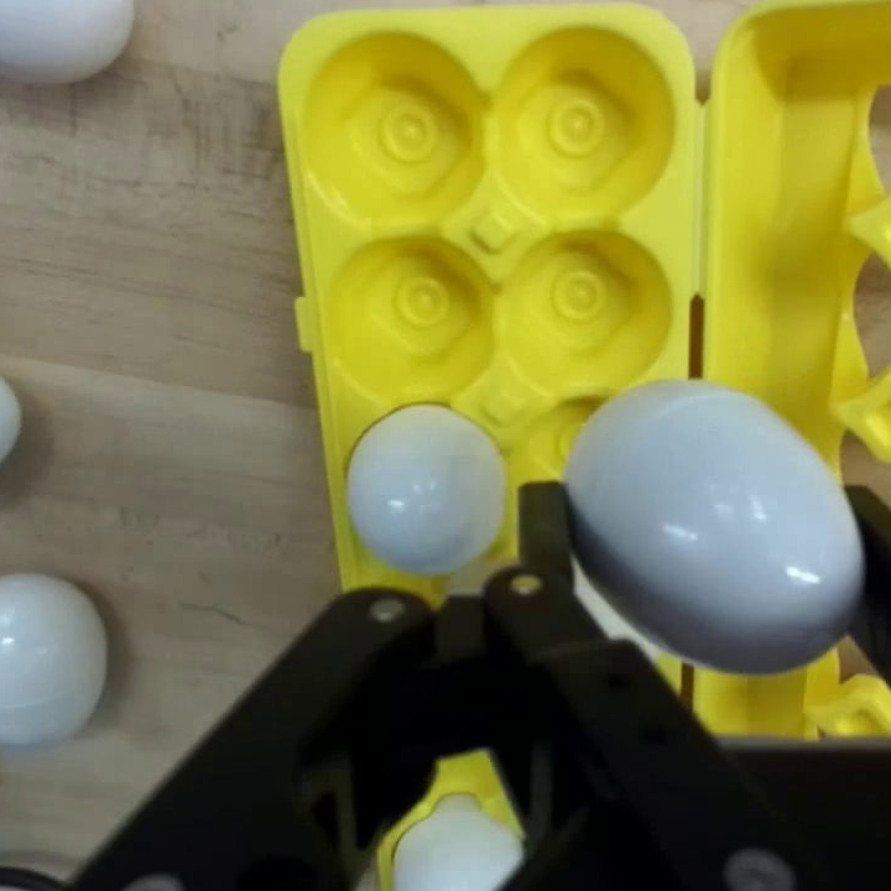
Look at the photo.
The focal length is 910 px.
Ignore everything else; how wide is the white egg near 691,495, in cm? 5.5 centimeters
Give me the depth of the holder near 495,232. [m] 0.233 meters
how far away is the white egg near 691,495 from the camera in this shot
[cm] 14.4 centimeters
